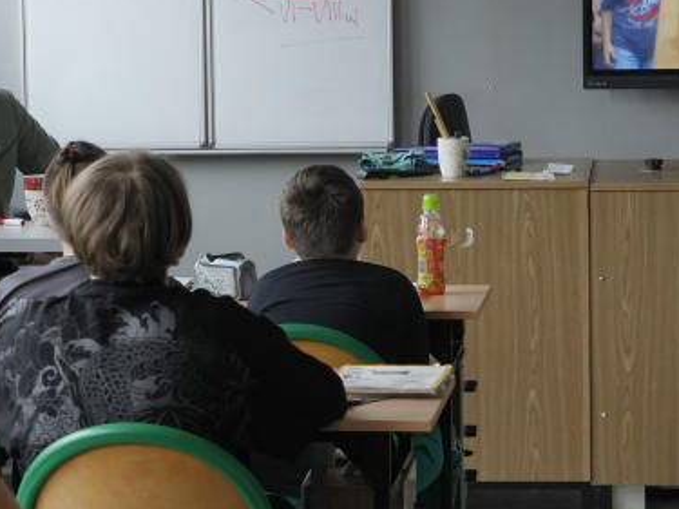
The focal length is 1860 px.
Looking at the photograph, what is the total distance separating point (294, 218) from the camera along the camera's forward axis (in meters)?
3.81

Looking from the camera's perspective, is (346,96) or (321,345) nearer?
(321,345)

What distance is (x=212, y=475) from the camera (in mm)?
2644

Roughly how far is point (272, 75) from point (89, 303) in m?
4.33

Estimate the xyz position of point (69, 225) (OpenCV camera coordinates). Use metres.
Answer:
(-0.41, -0.04, 2.89)

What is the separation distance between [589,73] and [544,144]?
0.34 meters

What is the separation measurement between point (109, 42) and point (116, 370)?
14.8 ft

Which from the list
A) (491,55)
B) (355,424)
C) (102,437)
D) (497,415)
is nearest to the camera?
(102,437)

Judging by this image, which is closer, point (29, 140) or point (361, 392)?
point (361, 392)

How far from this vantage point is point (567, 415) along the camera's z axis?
5380mm

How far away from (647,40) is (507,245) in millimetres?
1816

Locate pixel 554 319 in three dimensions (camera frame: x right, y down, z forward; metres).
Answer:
(0.62, 0.19, 5.35)

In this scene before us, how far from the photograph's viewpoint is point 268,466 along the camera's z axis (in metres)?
3.29

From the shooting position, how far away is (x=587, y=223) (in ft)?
17.4

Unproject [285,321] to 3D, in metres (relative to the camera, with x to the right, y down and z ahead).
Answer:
(-0.11, 0.13, 3.73)

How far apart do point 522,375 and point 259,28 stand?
2.23 m

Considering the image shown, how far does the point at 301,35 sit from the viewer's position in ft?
23.2

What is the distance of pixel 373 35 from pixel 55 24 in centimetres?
122

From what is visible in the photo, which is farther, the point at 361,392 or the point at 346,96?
the point at 346,96

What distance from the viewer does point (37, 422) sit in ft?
9.41

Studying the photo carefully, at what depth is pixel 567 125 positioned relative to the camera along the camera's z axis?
7.05 m

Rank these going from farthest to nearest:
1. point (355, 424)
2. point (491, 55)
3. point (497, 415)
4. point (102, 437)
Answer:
point (491, 55) > point (497, 415) > point (355, 424) > point (102, 437)

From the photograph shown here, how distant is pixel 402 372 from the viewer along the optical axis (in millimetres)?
3406
